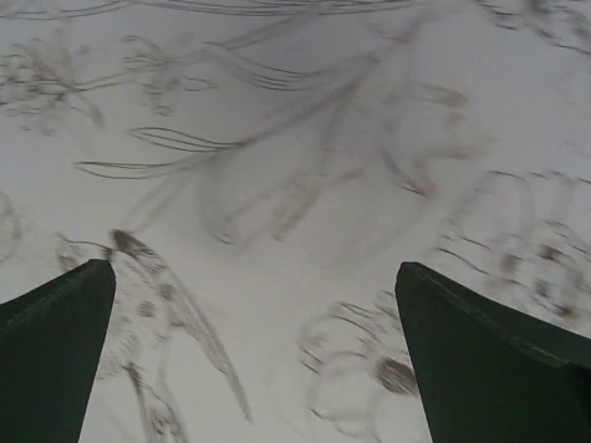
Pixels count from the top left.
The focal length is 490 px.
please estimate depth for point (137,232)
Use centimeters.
about 22.4 centimeters
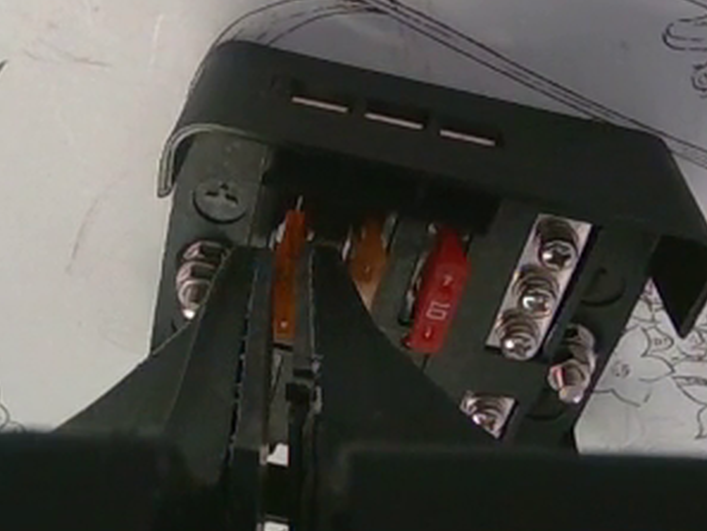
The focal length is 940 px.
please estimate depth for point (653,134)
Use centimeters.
about 17.1 centimeters
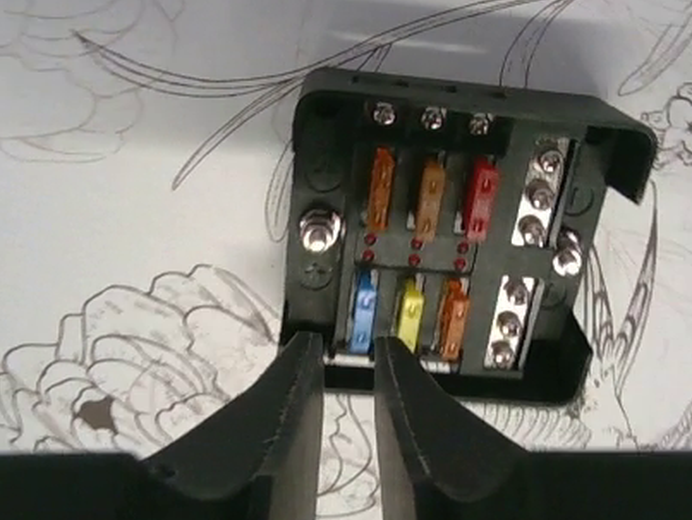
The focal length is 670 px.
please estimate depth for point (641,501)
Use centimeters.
about 3.3 centimeters
